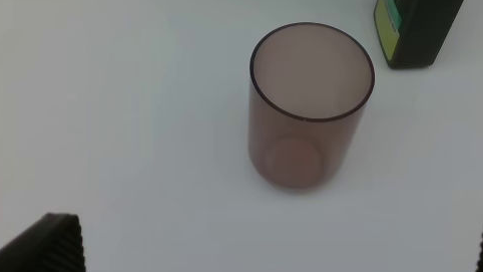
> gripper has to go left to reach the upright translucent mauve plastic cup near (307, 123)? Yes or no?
no
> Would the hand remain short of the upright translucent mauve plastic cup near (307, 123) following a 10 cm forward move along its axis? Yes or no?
yes
